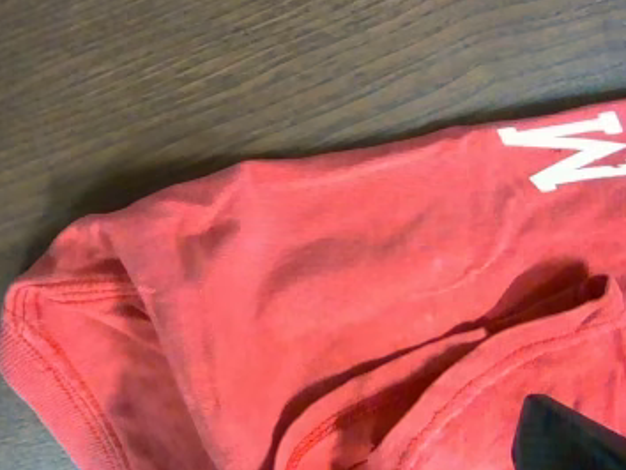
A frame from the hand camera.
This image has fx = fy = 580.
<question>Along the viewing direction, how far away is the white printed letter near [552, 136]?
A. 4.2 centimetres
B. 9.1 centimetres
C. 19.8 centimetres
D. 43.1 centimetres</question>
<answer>C.</answer>
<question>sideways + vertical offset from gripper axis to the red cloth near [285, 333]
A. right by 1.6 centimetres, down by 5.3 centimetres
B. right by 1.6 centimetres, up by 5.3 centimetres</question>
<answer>A.</answer>
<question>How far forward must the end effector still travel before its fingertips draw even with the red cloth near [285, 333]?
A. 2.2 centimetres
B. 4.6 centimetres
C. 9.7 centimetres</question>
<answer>C.</answer>
